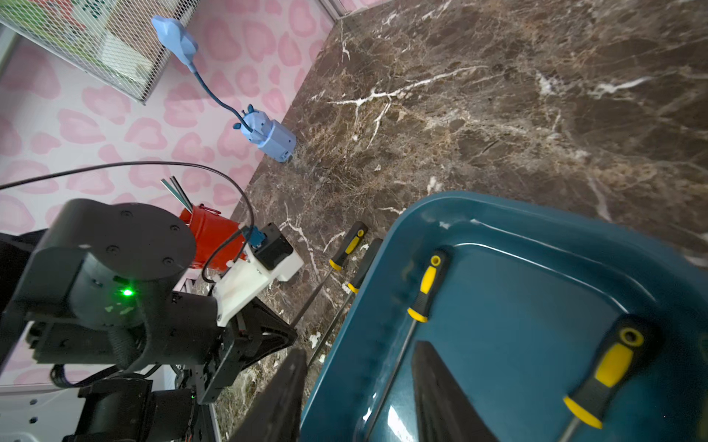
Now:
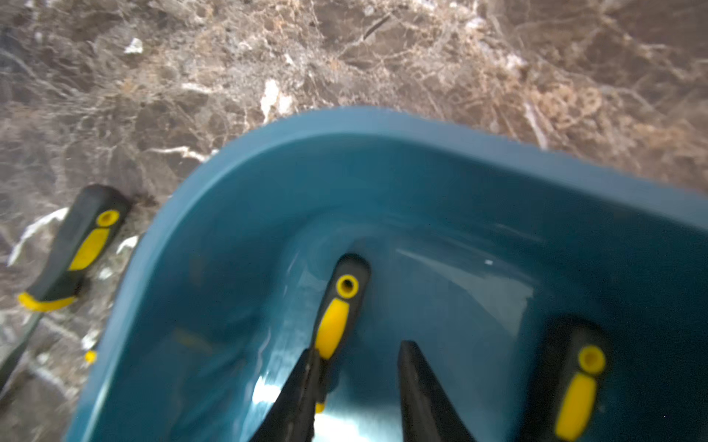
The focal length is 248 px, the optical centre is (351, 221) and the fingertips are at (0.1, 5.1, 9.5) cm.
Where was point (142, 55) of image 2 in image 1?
[380, 170]
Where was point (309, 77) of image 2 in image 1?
[452, 173]
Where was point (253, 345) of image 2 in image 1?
[412, 292]
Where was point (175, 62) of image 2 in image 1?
[392, 172]
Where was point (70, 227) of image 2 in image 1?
[346, 238]
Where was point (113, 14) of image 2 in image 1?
[372, 156]
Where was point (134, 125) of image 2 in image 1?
[373, 199]
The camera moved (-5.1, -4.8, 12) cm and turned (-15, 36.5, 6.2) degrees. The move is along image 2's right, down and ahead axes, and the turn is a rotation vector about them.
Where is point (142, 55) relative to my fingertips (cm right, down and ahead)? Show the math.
Match in image 1: (380, 170)
Lens distortion: small
With the camera's turn undone = (380, 170) rotated by (15, -36.5, -6.2) degrees = (189, 86)
Shift in x = 189 - 142 = 47 px
Pixels from centre = 189 - 351 = -162 px
Depth = (focal length × move right - pixels from centre × move ahead) / shift = (248 × (-5.1) - (-162) × 12) / 47 = (-1264.8 - (-1944)) / 47 = 679.2 / 47 = 14.5 cm
Right of the camera ≈ -12.2 cm
Down from the camera ≈ -9.1 cm
Offset = (right, down, depth) - fingertips = (-12.2, -9.1, 14.5) - (0.1, 5.1, 9.5) = (-12.3, -14.2, 5.0) cm
Between the fingers? no
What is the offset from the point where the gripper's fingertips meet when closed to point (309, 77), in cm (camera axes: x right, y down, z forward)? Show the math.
Match in image 1: (452, 173)
Lens distortion: small
With the camera's turn undone = (452, 173) rotated by (15, -36.5, -6.2) degrees = (279, 99)
Shift in x = 279 - 309 = -30 px
Pixels from centre = 279 - 351 = -72 px
Depth = (focal length × move right - pixels from centre × move ahead) / shift = (248 × (-5.1) - (-72) × 12) / (-30) = (-1264.8 - (-864)) / (-30) = -400.8 / (-30) = 13.4 cm
Right of the camera ≈ -2.2 cm
Down from the camera ≈ -7.3 cm
Offset = (right, down, depth) - fingertips = (-2.2, -7.3, 13.4) - (0.1, 5.1, 9.5) = (-2.3, -12.4, 3.9) cm
Between the fingers? no
